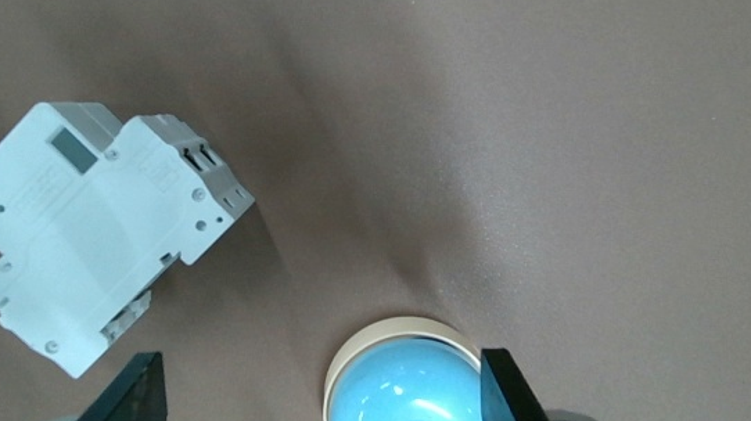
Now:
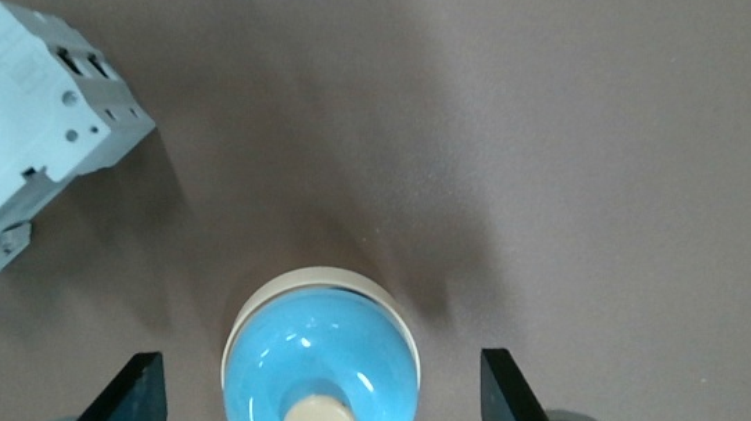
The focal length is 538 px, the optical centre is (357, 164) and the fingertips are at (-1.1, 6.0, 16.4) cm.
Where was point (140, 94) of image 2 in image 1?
[236, 170]
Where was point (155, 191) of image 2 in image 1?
[255, 254]
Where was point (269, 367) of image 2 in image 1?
[371, 415]
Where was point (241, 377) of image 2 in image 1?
out of view
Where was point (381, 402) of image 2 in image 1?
out of view
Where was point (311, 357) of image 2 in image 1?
[406, 403]
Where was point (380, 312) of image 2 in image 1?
[458, 355]
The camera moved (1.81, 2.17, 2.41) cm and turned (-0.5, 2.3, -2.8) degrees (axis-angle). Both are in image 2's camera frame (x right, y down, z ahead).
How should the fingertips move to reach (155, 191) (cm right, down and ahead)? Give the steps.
Same point in image 1: (255, 254)
Lens distortion: small
Corrected for the turn = (255, 254) rotated by (0.5, -2.3, 2.8) degrees = (228, 244)
Shift in x = 228 − 155 = 73 px
Pixels from centre = 228 − 357 = -129 px
Depth = (focal length × move right − pixels from centre × move ahead) / shift = (538 × 1.81 − (-129) × 2.41) / 73 = (973.78 − (-310.89)) / 73 = 1284.67 / 73 = 17.6 cm
Right of the camera = (x − centre x) × depth / focal length = (155 − 357) × 17.6 / 538 = -6.6 cm
Down from the camera = (y − centre y) × depth / focal length = (191 − 164) × 17.6 / 538 = 0.9 cm
From the fingertips = (right, down, depth) − fingertips = (-6.6, 0.9, 17.6) − (-1.1, 6.0, 16.4) = (-5.5, -5.1, 1.2) cm
If I closed now, would that point be between the fingertips? no
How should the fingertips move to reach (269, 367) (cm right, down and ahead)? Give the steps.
Same point in image 1: (371, 415)
Lens distortion: small
Corrected for the turn = (371, 415) rotated by (0.5, -2.3, 2.8) degrees = (337, 409)
Shift in x = 337 − 269 = 68 px
Pixels from centre = 337 − 357 = -20 px
Depth = (focal length × move right − pixels from centre × move ahead) / shift = (538 × 1.81 − (-20) × 2.41) / 68 = (973.78 − (-48.2)) / 68 = 1021.98 / 68 = 15.0 cm
Right of the camera = (x − centre x) × depth / focal length = (269 − 357) × 15.0 / 538 = -2.5 cm
Down from the camera = (y − centre y) × depth / focal length = (367 − 164) × 15.0 / 538 = 5.7 cm
From the fingertips = (right, down, depth) − fingertips = (-2.5, 5.7, 15.0) − (-1.1, 6.0, 16.4) = (-1.4, -0.3, -1.4) cm
If I closed now, would that point be between the fingertips? yes
